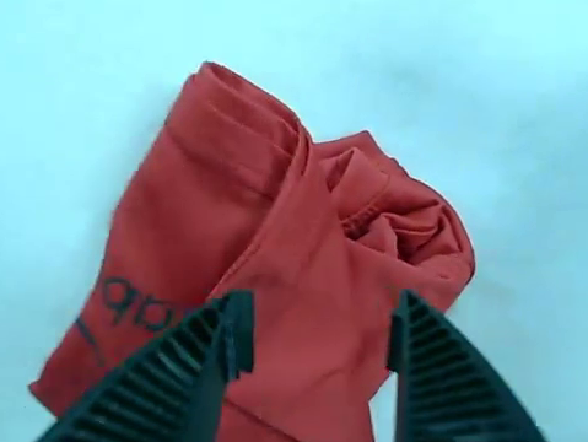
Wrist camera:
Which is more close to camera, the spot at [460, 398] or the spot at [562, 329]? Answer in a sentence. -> The spot at [460, 398] is closest.
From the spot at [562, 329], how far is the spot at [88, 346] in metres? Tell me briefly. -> Looks like 0.191 meters.
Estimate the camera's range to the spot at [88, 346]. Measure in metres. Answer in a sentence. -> The depth is 0.212 meters.
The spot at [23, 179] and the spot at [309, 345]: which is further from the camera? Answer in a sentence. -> The spot at [23, 179], it's more distant.
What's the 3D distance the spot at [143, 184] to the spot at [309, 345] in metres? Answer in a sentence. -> It's about 0.089 meters.
